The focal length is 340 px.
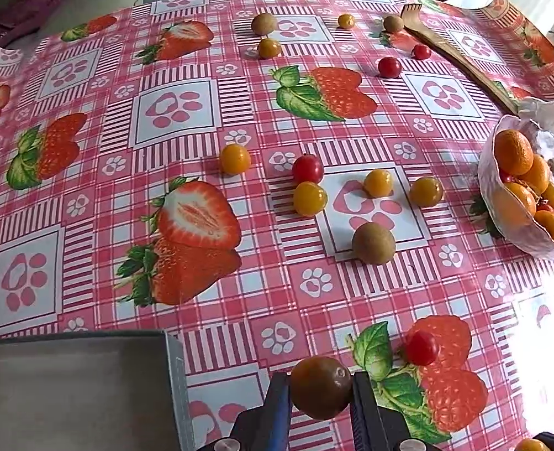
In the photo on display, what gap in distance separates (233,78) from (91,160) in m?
0.141

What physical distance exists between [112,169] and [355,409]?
0.779ft

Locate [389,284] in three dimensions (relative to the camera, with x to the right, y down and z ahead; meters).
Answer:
(0.071, 0.036, 0.204)

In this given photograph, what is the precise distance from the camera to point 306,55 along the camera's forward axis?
316mm

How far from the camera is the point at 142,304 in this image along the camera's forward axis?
194 millimetres

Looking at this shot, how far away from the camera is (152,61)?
309mm

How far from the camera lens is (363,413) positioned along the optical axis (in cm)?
8.4

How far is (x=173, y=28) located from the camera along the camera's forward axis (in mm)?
340

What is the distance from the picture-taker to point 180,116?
0.265m

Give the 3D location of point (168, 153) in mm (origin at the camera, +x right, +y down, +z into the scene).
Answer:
(-82, -56, 246)

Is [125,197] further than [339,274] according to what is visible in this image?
Yes

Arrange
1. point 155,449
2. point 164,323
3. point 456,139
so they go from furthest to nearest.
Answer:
1. point 456,139
2. point 164,323
3. point 155,449

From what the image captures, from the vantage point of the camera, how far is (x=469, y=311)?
0.196m

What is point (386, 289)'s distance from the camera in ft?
0.665

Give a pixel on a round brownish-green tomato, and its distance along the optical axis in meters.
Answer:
(321, 387), 0.100 meters

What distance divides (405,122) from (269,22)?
6.99 inches

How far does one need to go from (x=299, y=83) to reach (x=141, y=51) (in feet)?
0.602
